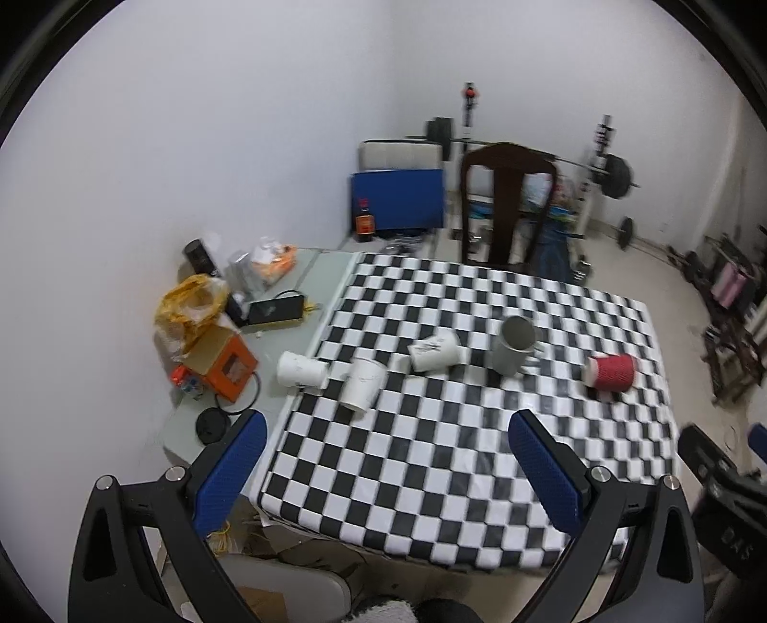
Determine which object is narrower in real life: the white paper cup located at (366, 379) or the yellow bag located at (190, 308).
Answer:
white paper cup
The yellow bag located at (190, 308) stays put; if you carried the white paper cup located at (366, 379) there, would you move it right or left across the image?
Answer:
left
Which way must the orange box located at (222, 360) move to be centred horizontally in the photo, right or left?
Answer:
right
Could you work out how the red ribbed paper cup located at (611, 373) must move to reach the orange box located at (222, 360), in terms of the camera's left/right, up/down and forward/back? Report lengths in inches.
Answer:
30 to the left, 1 up, 2 forward
